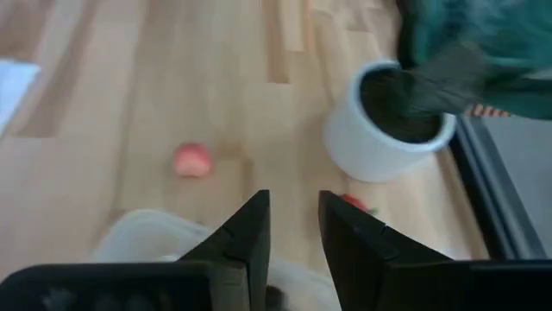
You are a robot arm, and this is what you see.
Q: Figure out the distance from the fingertips to the white plant pot at (373, 155). (Unit: millimetres)
A: 160mm
